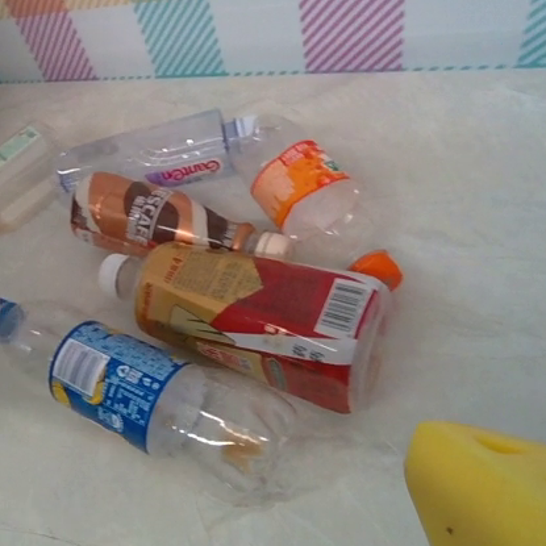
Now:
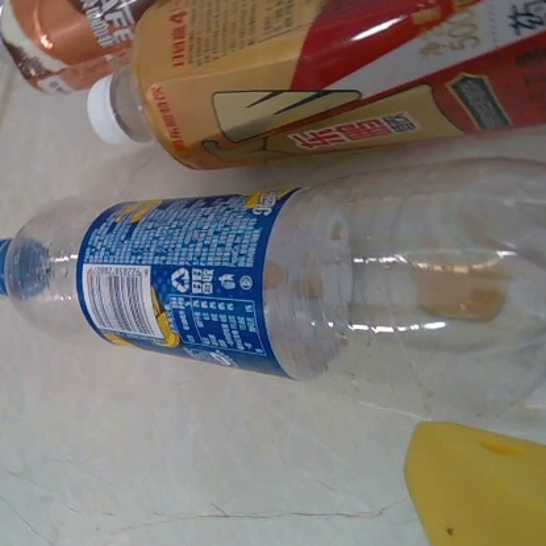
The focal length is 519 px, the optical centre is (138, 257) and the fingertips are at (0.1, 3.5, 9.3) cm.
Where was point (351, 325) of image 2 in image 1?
[190, 434]
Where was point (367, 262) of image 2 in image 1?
[205, 415]
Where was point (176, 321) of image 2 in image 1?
[107, 389]
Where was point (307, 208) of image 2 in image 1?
[193, 374]
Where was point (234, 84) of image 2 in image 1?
[186, 306]
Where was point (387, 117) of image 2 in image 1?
[241, 359]
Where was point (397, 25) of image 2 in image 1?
[258, 326]
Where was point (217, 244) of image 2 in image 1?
[150, 364]
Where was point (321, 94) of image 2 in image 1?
[220, 333]
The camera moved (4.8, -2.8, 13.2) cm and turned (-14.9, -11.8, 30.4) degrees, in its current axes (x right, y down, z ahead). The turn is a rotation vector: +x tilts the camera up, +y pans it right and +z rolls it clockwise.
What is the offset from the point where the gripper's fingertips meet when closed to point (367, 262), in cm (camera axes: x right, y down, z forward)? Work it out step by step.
In image 1: (205, 415)
Lens distortion: small
Without the rotation = (205, 415) rotated by (14.9, 11.8, -30.4) degrees = (349, 201)
Shift in y = 201 - 262 = -61 px
Pixels from centre = 201 - 257 = -56 px
Depth = (focal length * move down - pixels from centre * move ahead) / shift = (519 * (-2.8) - (-56) * 13.2) / (-61) = (-1453.2 - (-739.2)) / (-61) = -714 / (-61) = 11.7 cm
Right of the camera = (x - centre x) * depth / focal length = (367 - 138) * 11.7 / 519 = 5.2 cm
Down from the camera = (y - centre y) * depth / focal length = (262 - 257) * 11.7 / 519 = 0.1 cm
Offset = (right, down, depth) - fingertips = (5.2, 0.1, 11.7) - (0.1, 3.5, 9.3) = (5.1, -3.4, 2.4) cm
Would closing now pinch that exact spot? no
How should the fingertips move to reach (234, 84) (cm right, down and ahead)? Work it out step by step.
In image 1: (186, 306)
Lens distortion: small
Without the rotation = (186, 306) rotated by (14.9, 11.8, -30.4) degrees = (278, 113)
Shift in x = 278 - 234 = 44 px
Pixels from centre = 278 - 138 = 140 px
Depth = (focal length * move right - pixels from centre * move ahead) / shift = (519 * 4.8 - 140 * 13.2) / 44 = (2491.2 - 1848) / 44 = 643.2 / 44 = 14.6 cm
Right of the camera = (x - centre x) * depth / focal length = (234 - 138) * 14.6 / 519 = 2.7 cm
Down from the camera = (y - centre y) * depth / focal length = (84 - 257) * 14.6 / 519 = -4.9 cm
Offset = (right, down, depth) - fingertips = (2.7, -4.9, 14.6) - (0.1, 3.5, 9.3) = (2.6, -8.4, 5.3) cm
Would closing now pinch that exact spot? no
